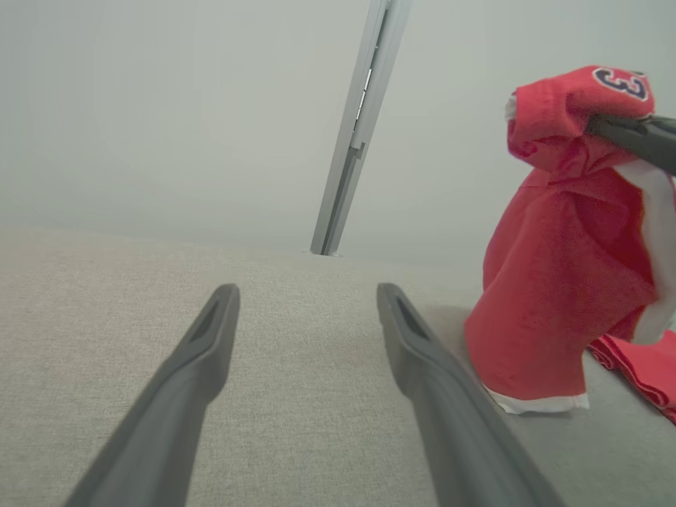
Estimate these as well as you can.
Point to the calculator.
calculator not found

Point to the hanging garment.
(560, 282)

Given pixel (261, 172) and pixel (439, 385), return the one farther from the camera.
pixel (261, 172)

